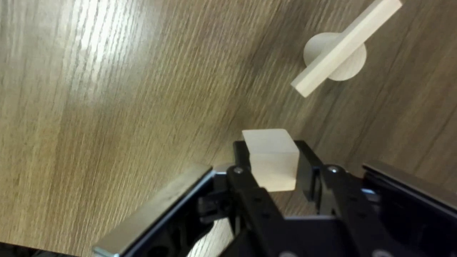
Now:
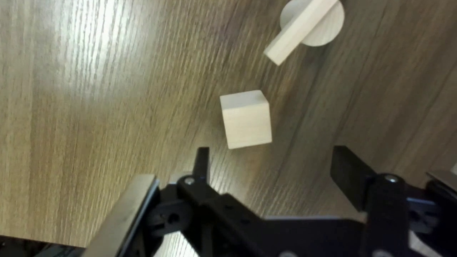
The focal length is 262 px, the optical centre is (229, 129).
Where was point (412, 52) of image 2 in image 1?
[422, 87]
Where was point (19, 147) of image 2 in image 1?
[44, 159]
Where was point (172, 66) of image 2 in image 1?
[200, 90]
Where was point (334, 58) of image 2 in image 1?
[350, 88]
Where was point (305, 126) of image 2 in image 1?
[319, 150]
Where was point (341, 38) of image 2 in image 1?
[358, 71]
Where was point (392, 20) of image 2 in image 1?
[406, 57]
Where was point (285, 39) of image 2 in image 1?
[314, 74]
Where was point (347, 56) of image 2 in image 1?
[363, 87]
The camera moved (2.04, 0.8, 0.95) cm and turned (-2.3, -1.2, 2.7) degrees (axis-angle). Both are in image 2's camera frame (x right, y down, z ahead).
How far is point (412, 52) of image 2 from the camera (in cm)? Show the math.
Same point in image 1: (422, 87)
Lens distortion: small
Corrected for the turn = (422, 87) rotated by (2.3, 1.2, -2.7) degrees = (430, 66)
Disparity in x = 430 - 412 = 18 px
Pixels from centre = 430 - 229 = 201 px
Depth = (focal length * move right - pixels from centre * move ahead) / disparity = (262 * 2.04 - 201 * 0.95) / 18 = (534.48 - 190.95) / 18 = 343.53 / 18 = 19.1 cm
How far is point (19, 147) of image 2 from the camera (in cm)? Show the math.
Same point in image 1: (44, 159)
Lens distortion: small
Corrected for the turn = (44, 159) rotated by (2.3, 1.2, -2.7) degrees = (54, 156)
Disparity in x = 54 - 19 = 35 px
Pixels from centre = 54 - 229 = -175 px
Depth = (focal length * move right - pixels from centre * move ahead) / disparity = (262 * 2.04 - (-175) * 0.95) / 35 = (534.48 - (-166.25)) / 35 = 700.73 / 35 = 20.0 cm
